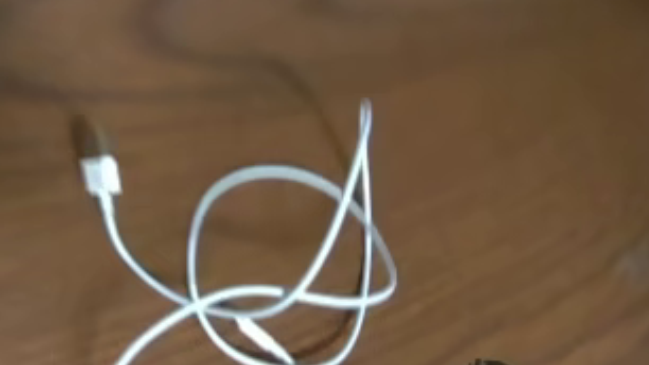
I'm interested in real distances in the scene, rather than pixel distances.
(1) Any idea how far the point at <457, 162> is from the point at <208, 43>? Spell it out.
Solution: Sixteen centimetres
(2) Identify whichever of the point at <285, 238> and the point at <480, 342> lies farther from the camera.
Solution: The point at <480, 342>
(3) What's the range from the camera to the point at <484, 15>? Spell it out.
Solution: Forty-six centimetres
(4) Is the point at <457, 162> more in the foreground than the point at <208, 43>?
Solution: No
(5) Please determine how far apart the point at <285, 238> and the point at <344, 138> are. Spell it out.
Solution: Seven centimetres
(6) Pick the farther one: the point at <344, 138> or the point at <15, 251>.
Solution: The point at <344, 138>
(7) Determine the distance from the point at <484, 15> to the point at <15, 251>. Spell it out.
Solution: Thirty-three centimetres
